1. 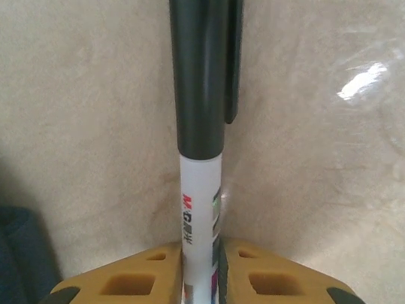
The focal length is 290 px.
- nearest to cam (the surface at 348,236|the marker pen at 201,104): the marker pen at 201,104
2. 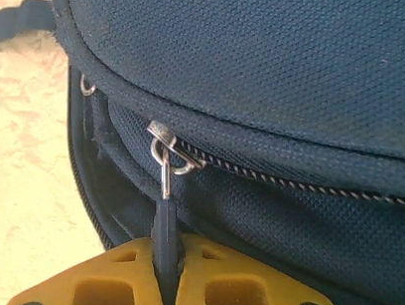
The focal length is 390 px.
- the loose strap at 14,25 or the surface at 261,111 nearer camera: the surface at 261,111
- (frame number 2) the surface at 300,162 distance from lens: 63 mm
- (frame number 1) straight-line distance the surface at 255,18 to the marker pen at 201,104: 23 mm
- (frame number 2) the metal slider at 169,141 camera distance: 76 mm
